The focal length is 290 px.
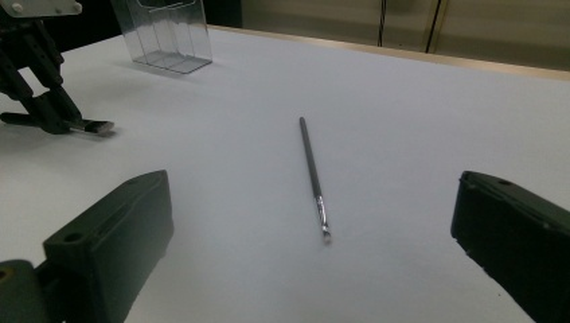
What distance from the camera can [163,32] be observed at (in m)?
0.39

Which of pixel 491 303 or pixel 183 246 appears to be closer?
pixel 491 303

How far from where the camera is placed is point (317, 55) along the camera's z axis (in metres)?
0.45

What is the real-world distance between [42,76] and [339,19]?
55.83 inches

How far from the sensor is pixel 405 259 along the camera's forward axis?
0.558ft

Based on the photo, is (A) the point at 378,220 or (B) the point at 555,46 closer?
(A) the point at 378,220

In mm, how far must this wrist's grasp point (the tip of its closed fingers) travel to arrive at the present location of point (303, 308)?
80

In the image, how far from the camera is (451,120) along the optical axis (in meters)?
0.28

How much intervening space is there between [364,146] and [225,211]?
0.440 feet

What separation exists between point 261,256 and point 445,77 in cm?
33.1

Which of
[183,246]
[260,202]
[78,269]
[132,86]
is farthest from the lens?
[132,86]

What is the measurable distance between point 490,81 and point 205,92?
347 mm

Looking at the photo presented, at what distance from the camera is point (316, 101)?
0.33 metres

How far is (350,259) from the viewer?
17.2 centimetres

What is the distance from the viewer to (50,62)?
0.29 meters

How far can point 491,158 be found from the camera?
237 millimetres

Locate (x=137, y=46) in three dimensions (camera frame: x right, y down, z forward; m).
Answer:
(-0.218, -0.170, 0.431)

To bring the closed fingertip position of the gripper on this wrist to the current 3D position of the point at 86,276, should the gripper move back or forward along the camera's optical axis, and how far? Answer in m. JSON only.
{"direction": "back", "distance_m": 0.059}

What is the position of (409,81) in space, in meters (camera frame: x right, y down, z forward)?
(0.155, -0.099, 0.361)

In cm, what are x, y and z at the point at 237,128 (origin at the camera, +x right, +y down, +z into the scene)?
(-4.7, -3.2, 29.1)

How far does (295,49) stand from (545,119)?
13.22 inches

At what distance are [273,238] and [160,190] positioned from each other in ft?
0.39

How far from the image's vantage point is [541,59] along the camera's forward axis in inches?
47.25

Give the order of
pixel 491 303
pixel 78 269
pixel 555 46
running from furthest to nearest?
pixel 555 46
pixel 491 303
pixel 78 269

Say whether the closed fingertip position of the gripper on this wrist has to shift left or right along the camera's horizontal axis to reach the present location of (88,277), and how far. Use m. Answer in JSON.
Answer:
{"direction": "left", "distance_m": 0.045}

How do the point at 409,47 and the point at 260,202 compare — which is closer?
the point at 260,202

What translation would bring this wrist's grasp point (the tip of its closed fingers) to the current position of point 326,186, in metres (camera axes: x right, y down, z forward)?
(0.023, 0.013, 0.109)
